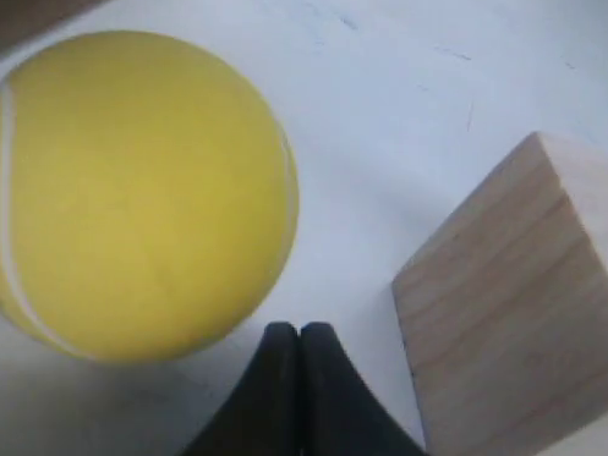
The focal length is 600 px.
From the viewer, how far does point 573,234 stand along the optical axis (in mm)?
123

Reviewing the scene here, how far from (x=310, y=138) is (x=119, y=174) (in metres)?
0.125

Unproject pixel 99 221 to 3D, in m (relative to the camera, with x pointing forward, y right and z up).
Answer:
(0.087, -0.030, 0.001)

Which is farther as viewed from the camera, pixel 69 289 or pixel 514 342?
pixel 514 342

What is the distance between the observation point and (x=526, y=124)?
0.292m

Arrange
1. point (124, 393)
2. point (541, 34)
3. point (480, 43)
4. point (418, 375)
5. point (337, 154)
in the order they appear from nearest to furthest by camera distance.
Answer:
1. point (124, 393)
2. point (418, 375)
3. point (337, 154)
4. point (480, 43)
5. point (541, 34)

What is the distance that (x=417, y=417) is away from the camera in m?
0.151

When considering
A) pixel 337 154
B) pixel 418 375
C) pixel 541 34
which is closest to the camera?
pixel 418 375

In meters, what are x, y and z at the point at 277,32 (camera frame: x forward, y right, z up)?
(0.245, -0.011, 0.081)

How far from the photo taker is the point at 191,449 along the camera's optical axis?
0.075 metres

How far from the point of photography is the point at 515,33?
0.370 meters

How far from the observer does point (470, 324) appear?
144 millimetres

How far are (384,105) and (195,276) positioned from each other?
0.168 metres

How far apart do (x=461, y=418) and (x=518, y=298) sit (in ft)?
0.102

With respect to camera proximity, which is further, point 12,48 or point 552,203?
point 12,48

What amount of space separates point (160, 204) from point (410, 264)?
10.1 cm

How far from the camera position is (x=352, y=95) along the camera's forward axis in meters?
0.238

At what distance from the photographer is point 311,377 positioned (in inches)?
3.70

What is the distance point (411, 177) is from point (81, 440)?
0.144m

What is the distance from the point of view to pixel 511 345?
0.131m

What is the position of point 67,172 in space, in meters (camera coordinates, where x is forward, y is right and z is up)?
(0.086, -0.034, 0.008)

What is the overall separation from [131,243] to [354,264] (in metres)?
0.096

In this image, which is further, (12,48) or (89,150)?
(12,48)
